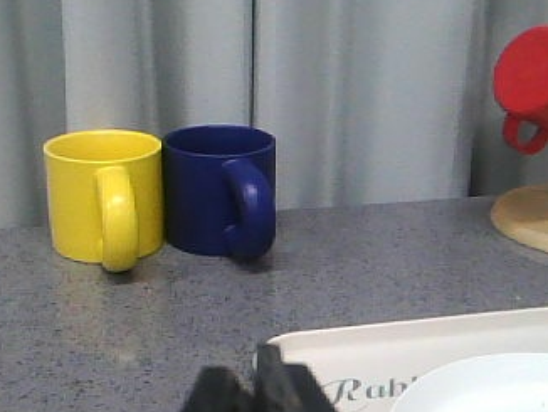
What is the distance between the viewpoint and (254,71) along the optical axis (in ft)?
2.249

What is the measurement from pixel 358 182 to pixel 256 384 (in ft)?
2.072

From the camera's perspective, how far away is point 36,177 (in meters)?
0.694

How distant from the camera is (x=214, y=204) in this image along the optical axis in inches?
24.02

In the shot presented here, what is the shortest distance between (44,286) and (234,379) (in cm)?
49.1

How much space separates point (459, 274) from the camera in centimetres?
60.1

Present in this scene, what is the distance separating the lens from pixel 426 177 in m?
0.740

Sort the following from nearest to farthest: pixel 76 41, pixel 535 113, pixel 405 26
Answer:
pixel 535 113
pixel 76 41
pixel 405 26

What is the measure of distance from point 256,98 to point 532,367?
333mm

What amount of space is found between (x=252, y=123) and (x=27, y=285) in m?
0.233

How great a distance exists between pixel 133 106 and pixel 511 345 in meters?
0.354

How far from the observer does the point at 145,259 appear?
2.043 ft

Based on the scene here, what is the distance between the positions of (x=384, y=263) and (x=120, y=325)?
0.208 metres

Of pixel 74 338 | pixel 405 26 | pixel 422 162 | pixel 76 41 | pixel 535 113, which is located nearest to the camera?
pixel 74 338

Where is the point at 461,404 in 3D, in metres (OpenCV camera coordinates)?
(0.098, 0.104, 0.434)

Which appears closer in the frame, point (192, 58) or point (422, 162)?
point (192, 58)

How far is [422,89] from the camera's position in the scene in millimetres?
709

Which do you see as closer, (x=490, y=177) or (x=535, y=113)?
(x=535, y=113)

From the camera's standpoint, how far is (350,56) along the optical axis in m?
0.704

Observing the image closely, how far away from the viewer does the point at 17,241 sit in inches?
25.68

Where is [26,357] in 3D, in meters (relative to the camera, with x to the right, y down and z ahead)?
(-0.148, 0.090, 0.487)

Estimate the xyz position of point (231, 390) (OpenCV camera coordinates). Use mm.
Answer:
(-6, 24, 108)

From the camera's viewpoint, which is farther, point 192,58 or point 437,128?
point 437,128
